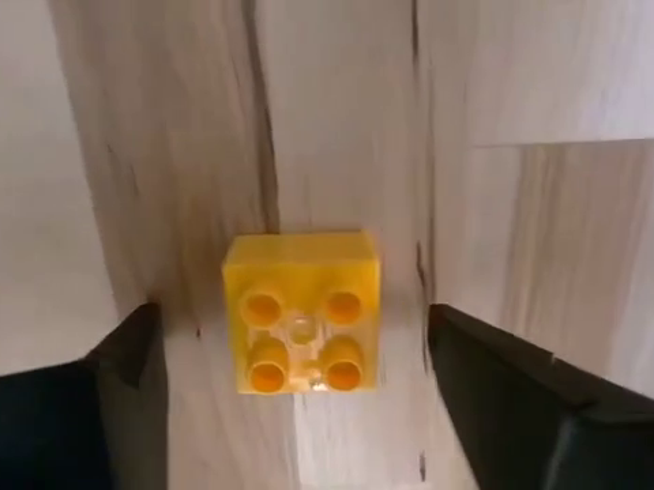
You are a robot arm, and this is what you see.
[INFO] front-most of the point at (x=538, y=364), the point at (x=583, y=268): point at (x=538, y=364)
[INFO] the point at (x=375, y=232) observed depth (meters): 0.11
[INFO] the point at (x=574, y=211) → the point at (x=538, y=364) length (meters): 0.05
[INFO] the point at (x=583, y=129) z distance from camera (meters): 0.10
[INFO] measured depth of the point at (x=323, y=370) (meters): 0.09
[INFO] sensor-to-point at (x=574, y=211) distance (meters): 0.11
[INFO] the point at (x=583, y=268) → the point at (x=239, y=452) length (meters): 0.11
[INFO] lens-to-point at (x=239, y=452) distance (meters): 0.13
